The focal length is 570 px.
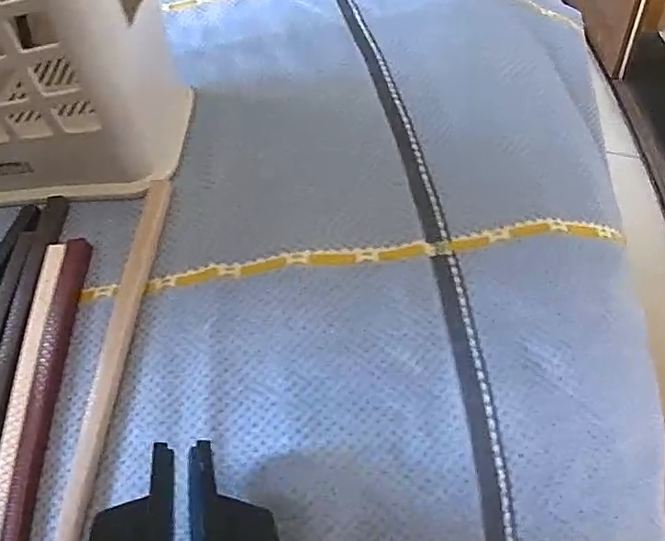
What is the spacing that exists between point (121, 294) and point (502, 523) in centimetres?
12.6

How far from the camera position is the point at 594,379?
5.69 inches

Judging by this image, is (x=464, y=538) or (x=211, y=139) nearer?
(x=464, y=538)

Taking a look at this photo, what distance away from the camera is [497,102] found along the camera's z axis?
8.13 inches

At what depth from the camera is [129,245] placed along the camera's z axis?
178 millimetres

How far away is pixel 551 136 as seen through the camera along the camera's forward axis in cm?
19.7

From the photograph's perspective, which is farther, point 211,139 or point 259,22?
point 259,22

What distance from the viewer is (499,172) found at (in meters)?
0.187

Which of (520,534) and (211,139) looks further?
(211,139)

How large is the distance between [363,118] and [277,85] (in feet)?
0.128

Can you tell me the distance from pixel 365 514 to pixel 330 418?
0.027 metres

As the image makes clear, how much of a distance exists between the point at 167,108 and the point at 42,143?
0.154 ft

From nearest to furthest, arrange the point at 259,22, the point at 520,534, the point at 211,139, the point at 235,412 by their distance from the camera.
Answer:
the point at 520,534, the point at 235,412, the point at 211,139, the point at 259,22

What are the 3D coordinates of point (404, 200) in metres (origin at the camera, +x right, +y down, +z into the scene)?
(0.024, -0.022, 0.181)

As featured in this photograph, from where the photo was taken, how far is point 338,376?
0.149 m

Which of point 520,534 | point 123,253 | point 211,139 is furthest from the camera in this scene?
point 211,139

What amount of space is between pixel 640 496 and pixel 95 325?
167 mm

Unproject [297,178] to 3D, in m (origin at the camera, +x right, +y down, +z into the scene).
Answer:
(-0.011, -0.031, 0.189)

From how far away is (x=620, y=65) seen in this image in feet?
2.993

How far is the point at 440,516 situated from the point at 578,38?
258 mm

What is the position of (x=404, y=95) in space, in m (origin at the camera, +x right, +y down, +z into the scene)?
(0.030, -0.066, 0.209)

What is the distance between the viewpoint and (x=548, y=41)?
9.54 inches

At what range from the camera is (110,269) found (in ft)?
0.566
